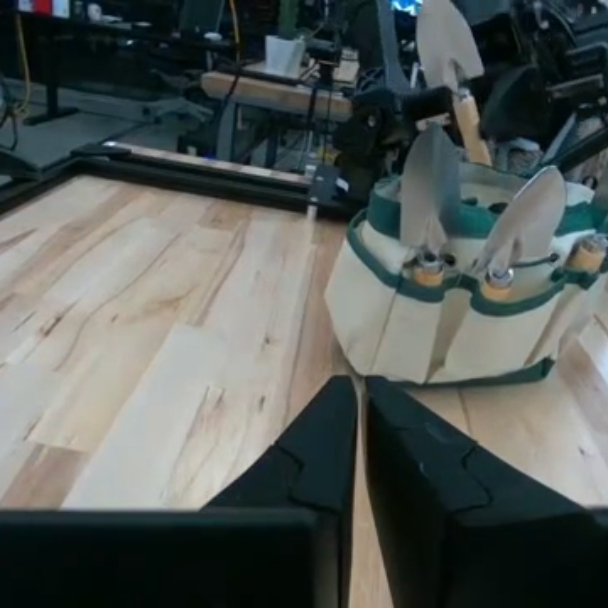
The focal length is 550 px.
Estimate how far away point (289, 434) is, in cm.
7.8
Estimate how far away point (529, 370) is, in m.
0.435
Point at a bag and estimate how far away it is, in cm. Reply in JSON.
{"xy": [433, 328], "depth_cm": 36.5}
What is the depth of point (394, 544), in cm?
8.1
